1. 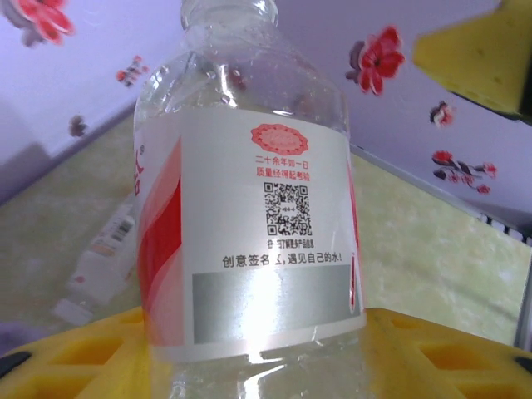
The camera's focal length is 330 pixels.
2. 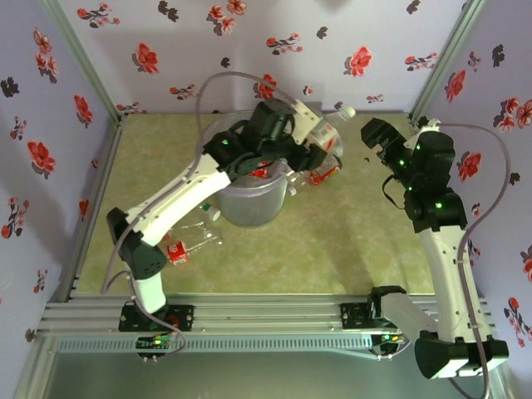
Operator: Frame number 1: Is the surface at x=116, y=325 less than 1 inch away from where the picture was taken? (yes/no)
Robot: No.
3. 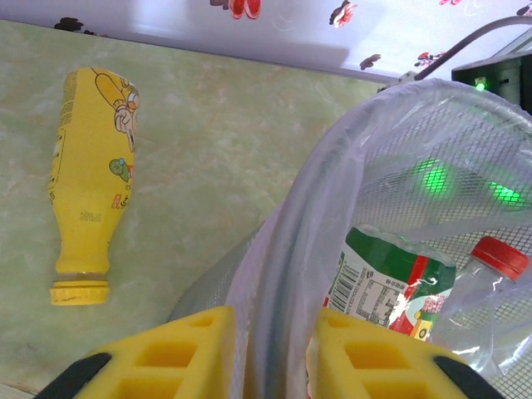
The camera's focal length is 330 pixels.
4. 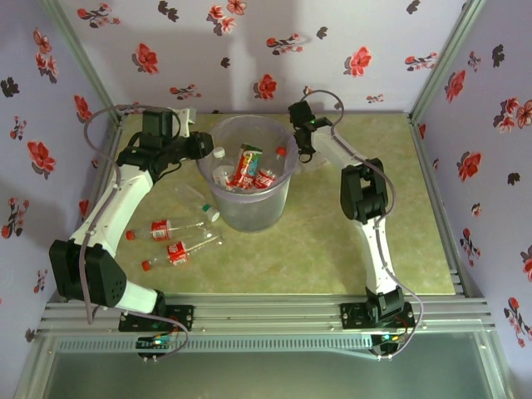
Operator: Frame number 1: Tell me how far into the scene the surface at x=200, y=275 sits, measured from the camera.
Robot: 2.6 inches.
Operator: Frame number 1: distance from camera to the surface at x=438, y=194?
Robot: 22.2 inches.
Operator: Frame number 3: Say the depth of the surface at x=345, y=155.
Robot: 4.0 inches.
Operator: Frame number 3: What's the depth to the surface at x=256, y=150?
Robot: 17.4 inches.
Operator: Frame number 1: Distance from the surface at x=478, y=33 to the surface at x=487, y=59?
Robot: 0.6 inches.
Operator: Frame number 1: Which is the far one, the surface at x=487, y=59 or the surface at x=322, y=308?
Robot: The surface at x=487, y=59.
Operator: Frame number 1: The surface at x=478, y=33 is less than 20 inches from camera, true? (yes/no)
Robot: Yes.
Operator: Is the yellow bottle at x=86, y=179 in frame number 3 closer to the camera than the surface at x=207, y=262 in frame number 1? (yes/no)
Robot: No.
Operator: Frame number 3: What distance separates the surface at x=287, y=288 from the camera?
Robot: 3.3 inches.
